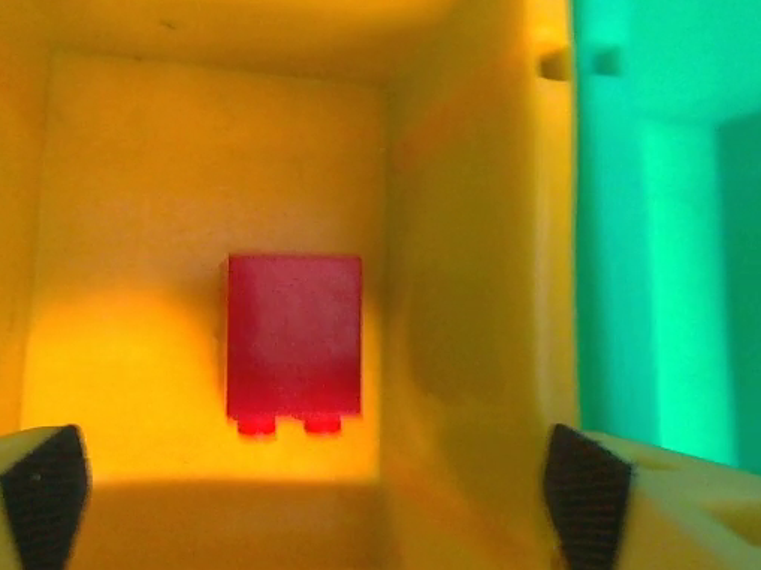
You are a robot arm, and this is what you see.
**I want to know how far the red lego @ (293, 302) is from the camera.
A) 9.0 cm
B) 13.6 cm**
B

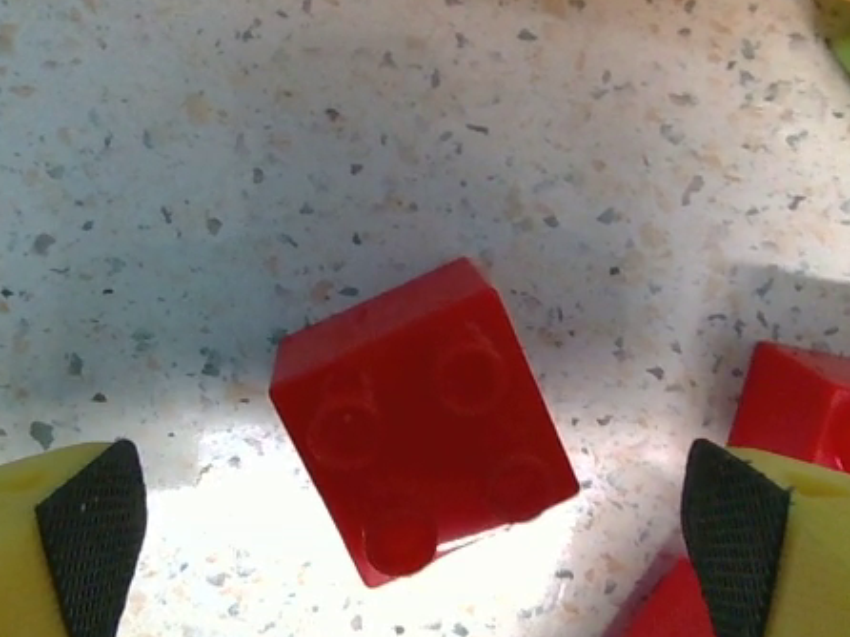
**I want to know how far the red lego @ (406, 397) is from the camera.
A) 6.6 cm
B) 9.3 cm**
B

